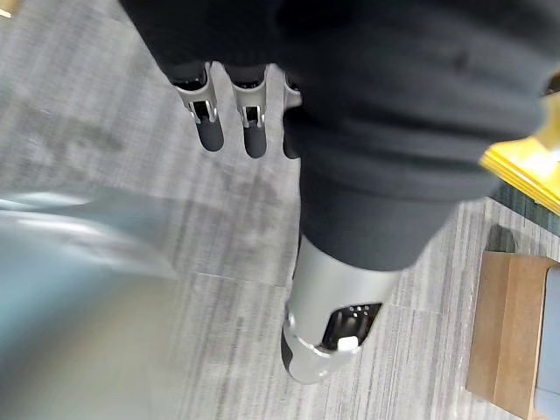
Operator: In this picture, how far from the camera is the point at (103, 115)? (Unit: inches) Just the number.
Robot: 18.5
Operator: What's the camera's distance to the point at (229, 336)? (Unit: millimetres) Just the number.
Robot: 534
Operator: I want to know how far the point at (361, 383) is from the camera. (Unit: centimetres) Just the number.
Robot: 70.6
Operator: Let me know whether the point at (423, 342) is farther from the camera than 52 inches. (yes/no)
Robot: No.
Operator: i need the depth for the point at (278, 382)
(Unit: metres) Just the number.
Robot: 0.579
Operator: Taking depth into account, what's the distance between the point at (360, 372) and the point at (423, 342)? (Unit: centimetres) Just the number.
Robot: 25.7
